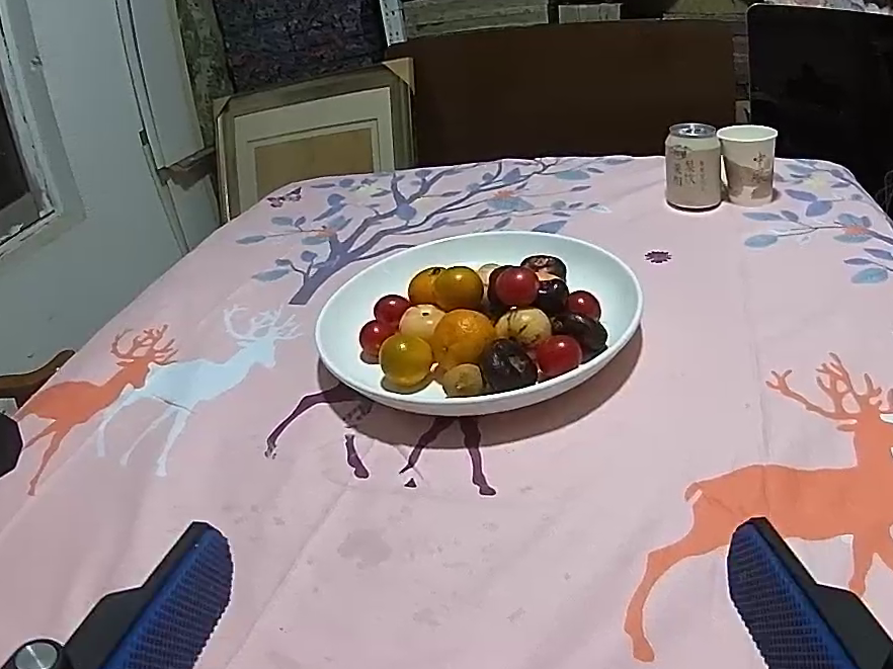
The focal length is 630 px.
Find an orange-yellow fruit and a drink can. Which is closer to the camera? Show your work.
Orange-yellow fruit: pixel (464, 335), depth ~ 42.5 cm
Drink can: pixel (694, 144), depth ~ 63.3 cm
Comparison: 42.5 < 63.3
Answer: orange-yellow fruit
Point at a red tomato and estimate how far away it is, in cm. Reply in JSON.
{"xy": [559, 353], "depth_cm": 42.0}
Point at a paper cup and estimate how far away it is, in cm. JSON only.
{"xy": [744, 144], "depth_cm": 62.3}
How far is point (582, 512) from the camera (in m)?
0.340
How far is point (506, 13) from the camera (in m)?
1.445
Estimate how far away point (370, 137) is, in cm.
158.7
